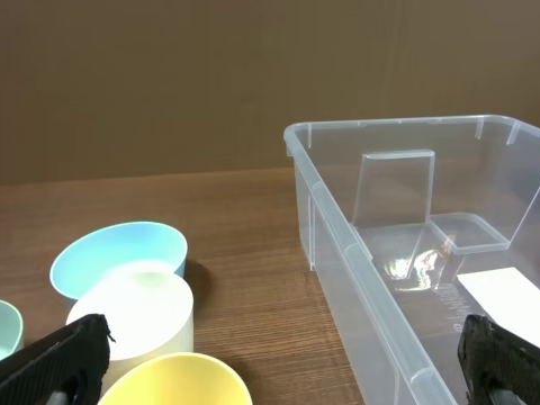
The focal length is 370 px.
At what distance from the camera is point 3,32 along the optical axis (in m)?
0.484

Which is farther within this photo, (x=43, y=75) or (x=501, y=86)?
(x=501, y=86)

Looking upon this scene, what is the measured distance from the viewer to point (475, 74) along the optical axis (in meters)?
0.593

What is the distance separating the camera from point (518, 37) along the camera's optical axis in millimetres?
570

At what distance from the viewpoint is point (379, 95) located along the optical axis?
589 millimetres

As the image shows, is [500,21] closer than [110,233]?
No

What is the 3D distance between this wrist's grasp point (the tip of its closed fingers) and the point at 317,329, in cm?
24.0

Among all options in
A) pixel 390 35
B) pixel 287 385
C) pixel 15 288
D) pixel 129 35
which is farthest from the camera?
pixel 390 35

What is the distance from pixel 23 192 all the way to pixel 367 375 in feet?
1.824

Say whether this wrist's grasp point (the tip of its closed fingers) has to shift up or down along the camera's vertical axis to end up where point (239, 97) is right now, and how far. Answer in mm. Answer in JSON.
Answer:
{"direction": "up", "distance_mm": 195}

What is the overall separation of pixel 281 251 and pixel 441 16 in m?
0.436

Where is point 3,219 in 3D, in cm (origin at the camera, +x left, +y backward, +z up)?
(35.0, -49.4, -2.3)

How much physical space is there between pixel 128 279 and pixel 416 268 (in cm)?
28.3

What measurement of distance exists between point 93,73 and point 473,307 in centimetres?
55.1

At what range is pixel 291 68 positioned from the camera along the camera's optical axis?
0.550 m

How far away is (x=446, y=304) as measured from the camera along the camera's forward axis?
0.336 metres

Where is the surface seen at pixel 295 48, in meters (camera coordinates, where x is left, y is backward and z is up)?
(-0.038, -0.538, 0.227)

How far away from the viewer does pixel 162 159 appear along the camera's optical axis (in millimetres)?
593

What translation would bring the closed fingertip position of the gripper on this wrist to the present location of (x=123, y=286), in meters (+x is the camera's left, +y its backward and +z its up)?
(0.107, -0.167, -0.025)

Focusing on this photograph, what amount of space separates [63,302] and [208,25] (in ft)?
1.277

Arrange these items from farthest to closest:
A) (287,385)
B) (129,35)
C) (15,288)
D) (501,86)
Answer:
(501,86) → (129,35) → (15,288) → (287,385)

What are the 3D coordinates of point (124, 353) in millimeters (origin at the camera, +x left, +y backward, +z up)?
(104, -265, -108)

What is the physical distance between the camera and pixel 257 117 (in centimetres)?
58.1

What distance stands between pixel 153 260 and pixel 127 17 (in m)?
0.327

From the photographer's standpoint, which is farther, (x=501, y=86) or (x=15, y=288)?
(x=501, y=86)

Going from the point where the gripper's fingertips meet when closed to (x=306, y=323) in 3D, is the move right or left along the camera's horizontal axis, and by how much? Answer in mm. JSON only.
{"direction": "right", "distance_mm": 29}

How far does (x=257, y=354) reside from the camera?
0.298 m
